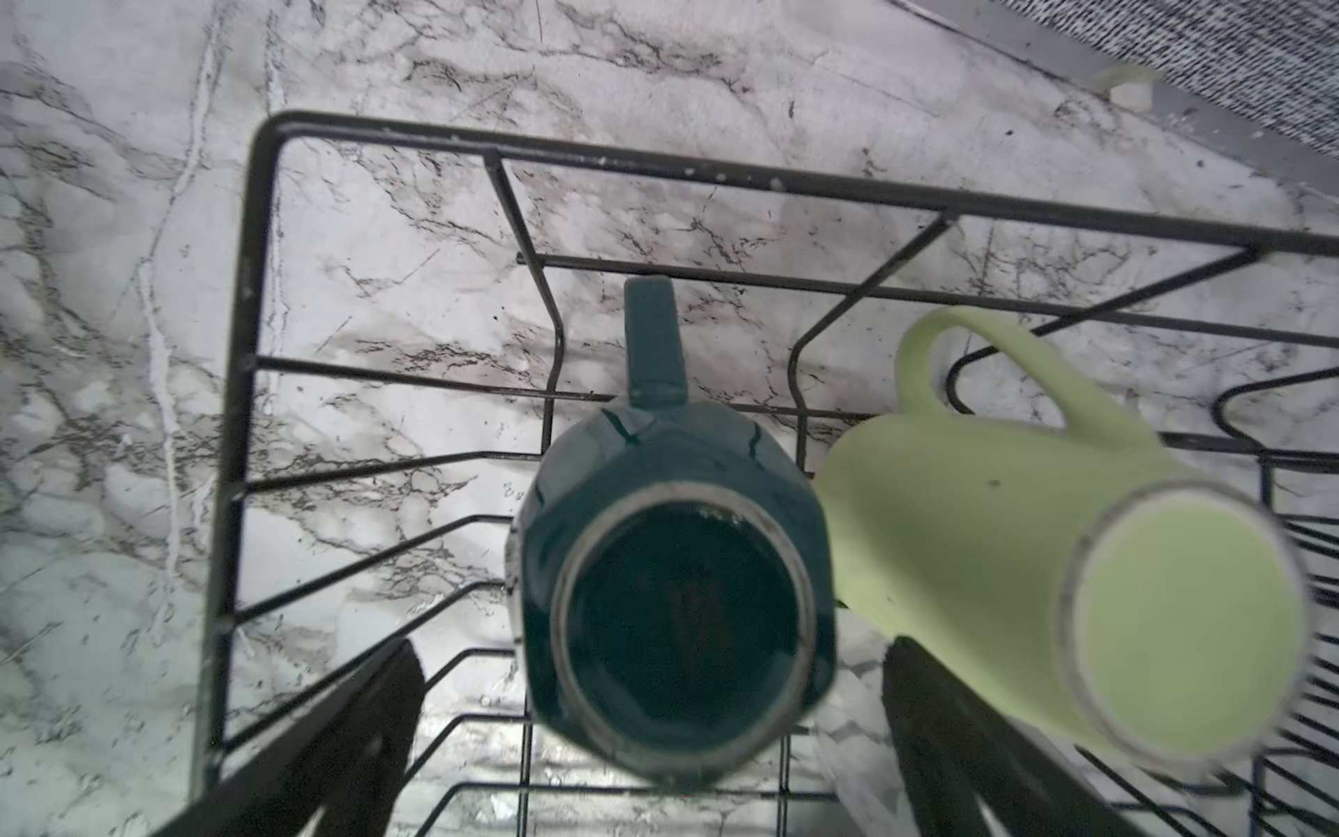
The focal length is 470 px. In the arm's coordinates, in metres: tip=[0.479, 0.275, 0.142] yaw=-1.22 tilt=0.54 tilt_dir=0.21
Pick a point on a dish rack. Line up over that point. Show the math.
Dish rack: at (314, 126)
Spot straight below the gripper: (644, 668)
Gap right in the image ≈ -0.070 m
Gap up in the image ≈ 0.106 m
Image right, in the arm's axes = (cos(yaw), sin(yaw)) = (cos(-1.22), sin(-1.22)) = (0.344, -0.939)
Image up, in the arm's axes = (-sin(yaw), cos(yaw)) = (0.939, 0.344)
Move = gap right × image right + gap up × image up = -0.070 × (0.344, -0.939) + 0.106 × (0.939, 0.344) = (0.075, 0.102) m
New position = tip + move = (0.479, 0.275) + (0.075, 0.102) = (0.554, 0.377) m
Length of the move = √(0.075² + 0.102²) = 0.127 m
Already lined up (within 0.02 m)? 0.127 ≥ 0.02, so no
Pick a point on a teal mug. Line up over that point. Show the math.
Teal mug: at (667, 542)
Spot straight below the gripper: (644, 668)
Gap right in the image ≈ 0.003 m
Gap up in the image ≈ 0.026 m
Image right, in the arm's axes = (cos(yaw), sin(yaw)) = (cos(-1.22), sin(-1.22)) = (0.344, -0.939)
Image up, in the arm's axes = (-sin(yaw), cos(yaw)) = (0.939, 0.344)
Move = gap right × image right + gap up × image up = 0.003 × (0.344, -0.939) + 0.026 × (0.939, 0.344) = (0.025, 0.006) m
New position = tip + move = (0.479, 0.275) + (0.025, 0.006) = (0.504, 0.281) m
Length of the move = √(0.025² + 0.006²) = 0.026 m
Already lined up (within 0.02 m)? 0.026 ≥ 0.02, so no
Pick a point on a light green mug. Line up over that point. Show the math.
Light green mug: at (1099, 585)
Spot straight below the gripper: (644, 668)
Gap right in the image ≈ 0.093 m
Gap up in the image ≈ 0.015 m
Image right, in the arm's axes = (cos(yaw), sin(yaw)) = (cos(-1.22), sin(-1.22)) = (0.344, -0.939)
Image up, in the arm's axes = (-sin(yaw), cos(yaw)) = (0.939, 0.344)
Move = gap right × image right + gap up × image up = 0.093 × (0.344, -0.939) + 0.015 × (0.939, 0.344) = (0.046, -0.082) m
New position = tip + move = (0.479, 0.275) + (0.046, -0.082) = (0.525, 0.193) m
Length of the move = √(0.046² + (-0.082)²) = 0.094 m
Already lined up (within 0.02 m)? 0.094 ≥ 0.02, so no
